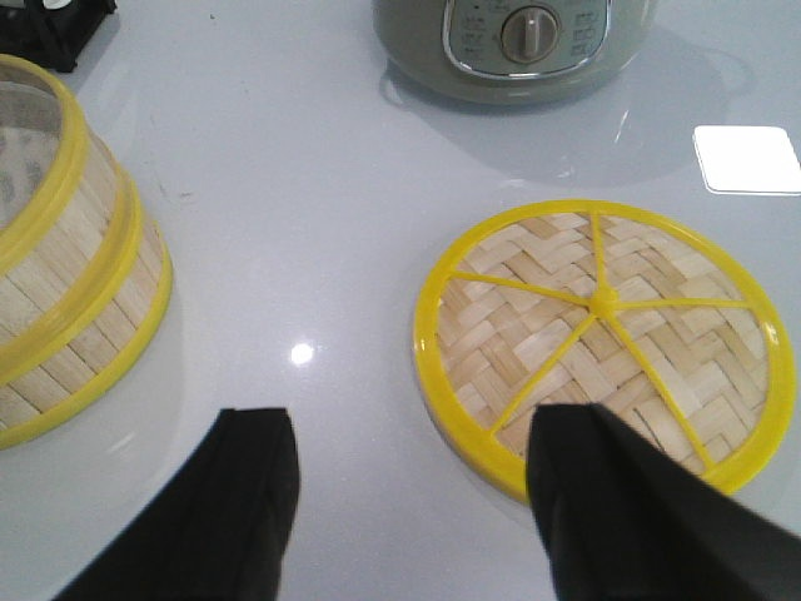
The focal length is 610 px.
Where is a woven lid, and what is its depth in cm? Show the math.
Pixel: (566, 301)
Edges: (416, 354), (788, 341)
Size in pixels = sqrt((788 - 416)^2 + (354 - 341)^2) = 372 px
Real size ≈ 21.6 cm
Depth = focal length * real size / size in pixels = 610 * 21.6 / 372 = 35.4 cm
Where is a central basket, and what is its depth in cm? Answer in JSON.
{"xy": [84, 262], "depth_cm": 34.4}
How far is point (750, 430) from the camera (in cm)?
32.9
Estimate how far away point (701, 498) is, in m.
0.074
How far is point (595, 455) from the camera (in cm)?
9.0
